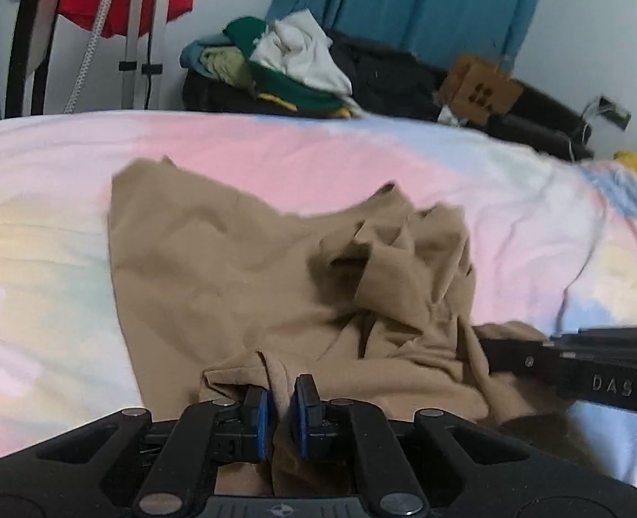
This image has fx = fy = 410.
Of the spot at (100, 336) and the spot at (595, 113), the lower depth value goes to the spot at (100, 336).
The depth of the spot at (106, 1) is 0.825 m.
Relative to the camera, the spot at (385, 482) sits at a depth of 0.065 m.
